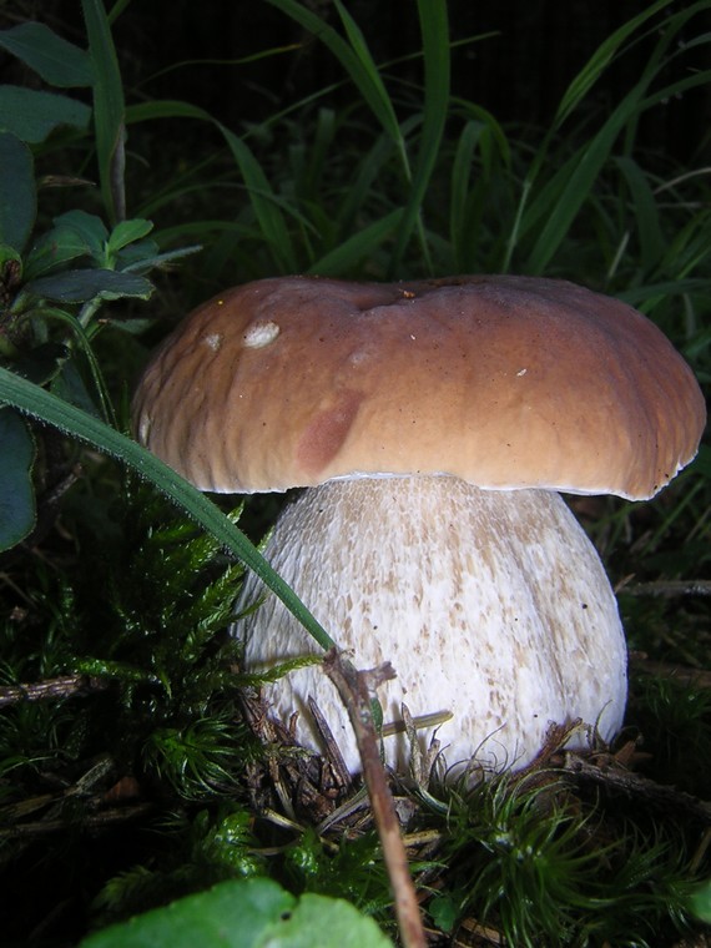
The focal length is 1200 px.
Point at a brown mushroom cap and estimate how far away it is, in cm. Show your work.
Location: (419, 386)
Edges: (140, 386), (699, 391)
Apparent size = √((699 - 140)² + (391 - 386)²) = 559 px
Physical size ≈ 11.5 cm
Depth = focal length · physical size / apparent size = 1200 · 11.5 / 559 = 24.7 cm
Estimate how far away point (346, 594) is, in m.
0.272
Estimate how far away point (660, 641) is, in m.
0.343
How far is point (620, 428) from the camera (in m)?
0.246
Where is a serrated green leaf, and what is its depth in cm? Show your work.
Location: (247, 921)
Edges: (80, 946), (372, 921)
Apparent size = √((372 - 80)² + (946 - 921)²) = 293 px
Physical size ≈ 4.4 cm
Depth = focal length · physical size / apparent size = 1200 · 4.4 / 293 = 18.0 cm
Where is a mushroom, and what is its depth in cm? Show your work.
Location: (433, 485)
Edges: (223, 296), (623, 665)
Apparent size = √((623 - 223)² + (665 - 296)²) = 544 px
Physical size ≈ 11.9 cm
Depth = focal length · physical size / apparent size = 1200 · 11.9 / 544 = 26.2 cm
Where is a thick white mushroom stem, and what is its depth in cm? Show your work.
Location: (447, 615)
Edges: (252, 578), (623, 660)
Apparent size = √((623 - 252)² + (660 - 578)²) = 380 px
Physical size ≈ 8.7 cm
Depth = focal length · physical size / apparent size = 1200 · 8.7 / 380 = 27.5 cm
